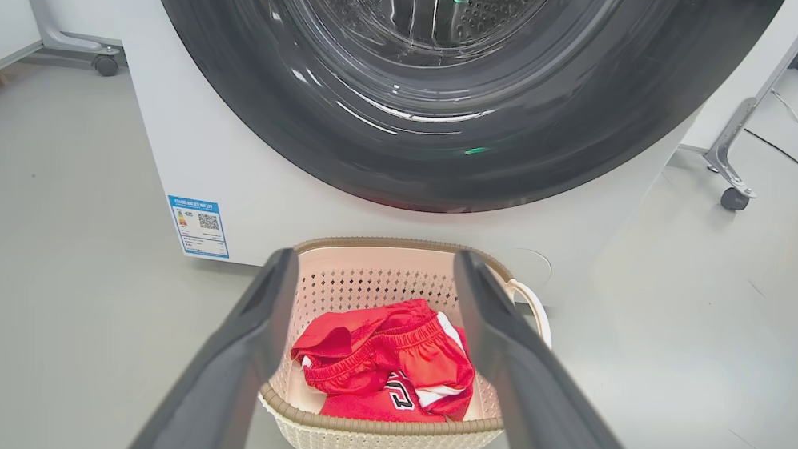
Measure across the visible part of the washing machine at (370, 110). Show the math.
Physical size ≈ 55.4 cm
Edge pixels: (141, 110), (695, 110)
Size in the image = 695 − 141 = 554 px
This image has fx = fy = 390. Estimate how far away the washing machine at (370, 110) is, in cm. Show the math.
Depth = focal length × physical size / size in the image = 390 × 55.4 / 554 = 39.0 cm
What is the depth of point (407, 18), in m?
0.377
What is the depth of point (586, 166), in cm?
37.5
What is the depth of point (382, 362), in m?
0.389
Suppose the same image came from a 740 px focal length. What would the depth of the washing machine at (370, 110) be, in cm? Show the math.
Depth = focal length × physical size / size in the image = 740 × 55.4 / 554 = 74.0 cm
